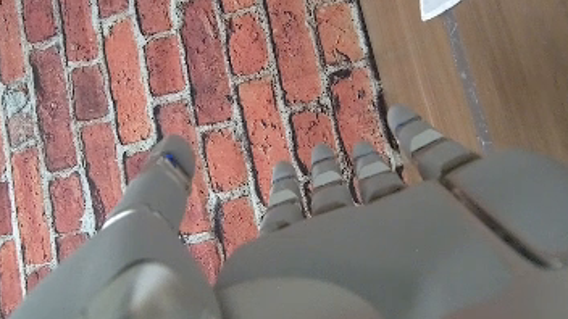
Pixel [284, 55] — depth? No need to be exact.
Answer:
530 mm
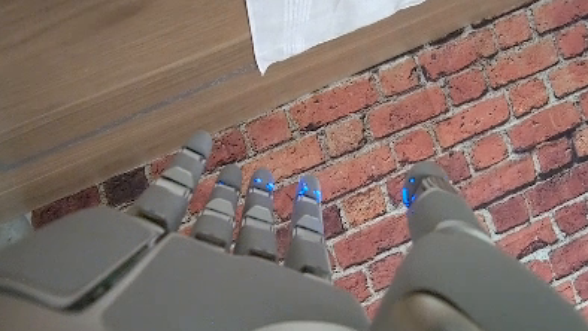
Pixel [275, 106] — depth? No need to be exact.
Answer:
669 mm
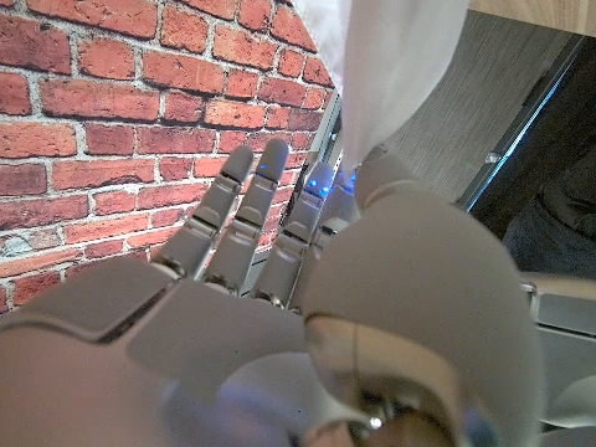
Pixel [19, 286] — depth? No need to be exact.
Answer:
566 mm
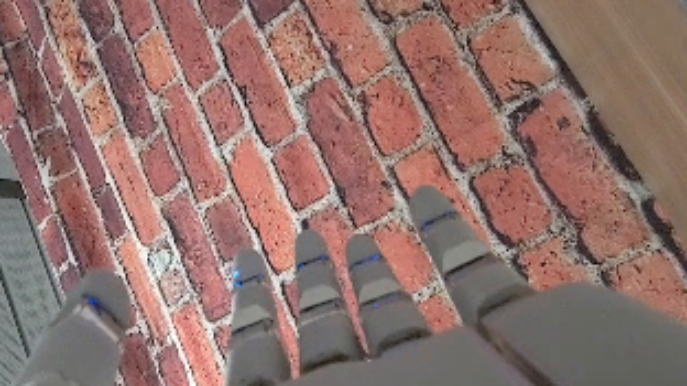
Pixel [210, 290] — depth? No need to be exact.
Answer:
715 mm
